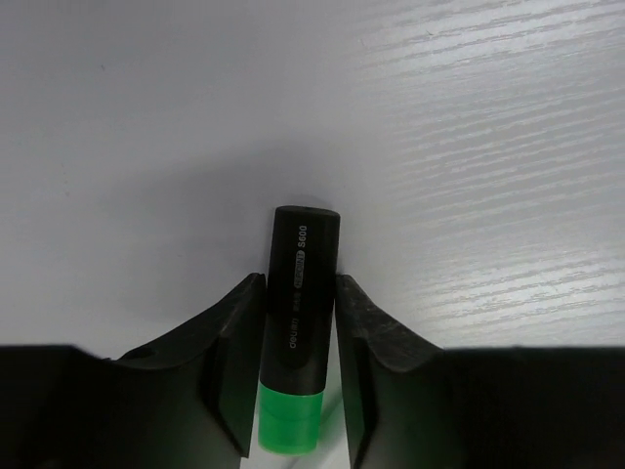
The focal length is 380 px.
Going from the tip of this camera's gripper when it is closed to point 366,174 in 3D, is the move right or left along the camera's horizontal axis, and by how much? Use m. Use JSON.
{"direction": "right", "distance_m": 0.025}

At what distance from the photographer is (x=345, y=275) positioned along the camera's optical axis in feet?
0.475

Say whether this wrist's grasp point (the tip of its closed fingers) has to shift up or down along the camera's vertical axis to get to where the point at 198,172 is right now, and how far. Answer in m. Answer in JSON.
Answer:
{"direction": "up", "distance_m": 0.042}

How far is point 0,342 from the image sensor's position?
17.7 centimetres

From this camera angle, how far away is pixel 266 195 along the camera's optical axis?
14.5 cm

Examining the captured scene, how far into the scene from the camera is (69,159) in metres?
0.149

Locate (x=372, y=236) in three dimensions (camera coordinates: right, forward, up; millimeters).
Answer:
(22, 145, 1)

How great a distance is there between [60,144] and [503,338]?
19.1 cm

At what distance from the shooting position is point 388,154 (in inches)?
5.36

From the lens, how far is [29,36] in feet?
0.450

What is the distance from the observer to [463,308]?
0.491 ft

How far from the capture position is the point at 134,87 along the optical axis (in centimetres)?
13.8

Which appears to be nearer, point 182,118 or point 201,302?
point 182,118

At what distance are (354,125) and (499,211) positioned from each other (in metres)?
0.061

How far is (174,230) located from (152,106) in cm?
4.7

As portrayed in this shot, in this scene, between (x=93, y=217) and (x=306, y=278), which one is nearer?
(x=306, y=278)

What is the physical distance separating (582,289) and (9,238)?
23.3 cm

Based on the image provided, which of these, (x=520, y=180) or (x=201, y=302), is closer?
(x=520, y=180)

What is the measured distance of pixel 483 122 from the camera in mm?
130

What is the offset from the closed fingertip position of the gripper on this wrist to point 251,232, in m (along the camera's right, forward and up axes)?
(-0.019, 0.000, 0.019)

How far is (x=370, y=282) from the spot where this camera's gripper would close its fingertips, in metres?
0.028

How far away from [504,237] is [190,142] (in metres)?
0.122

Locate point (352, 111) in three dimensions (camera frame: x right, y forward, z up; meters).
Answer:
(0.013, 0.133, 0.045)

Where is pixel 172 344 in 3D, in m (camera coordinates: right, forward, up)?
(-0.030, 0.079, -0.022)

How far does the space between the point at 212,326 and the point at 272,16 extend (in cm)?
10.3
